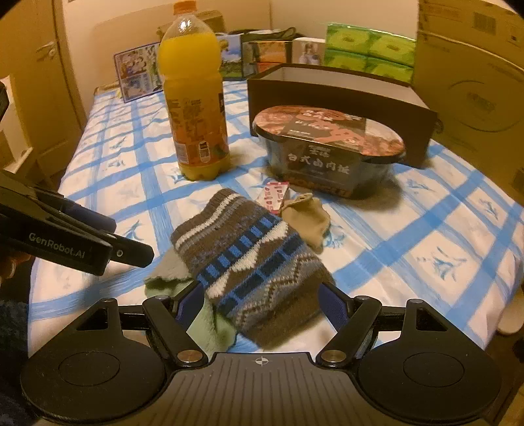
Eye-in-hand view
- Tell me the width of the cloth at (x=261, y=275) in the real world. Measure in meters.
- 0.093 m
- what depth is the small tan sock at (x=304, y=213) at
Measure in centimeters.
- 26.4 cm
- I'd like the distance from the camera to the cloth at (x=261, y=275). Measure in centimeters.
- 19.6 cm
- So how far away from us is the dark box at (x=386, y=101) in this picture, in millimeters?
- 322 mm
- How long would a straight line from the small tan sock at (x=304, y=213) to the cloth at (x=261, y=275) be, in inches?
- 3.9 in
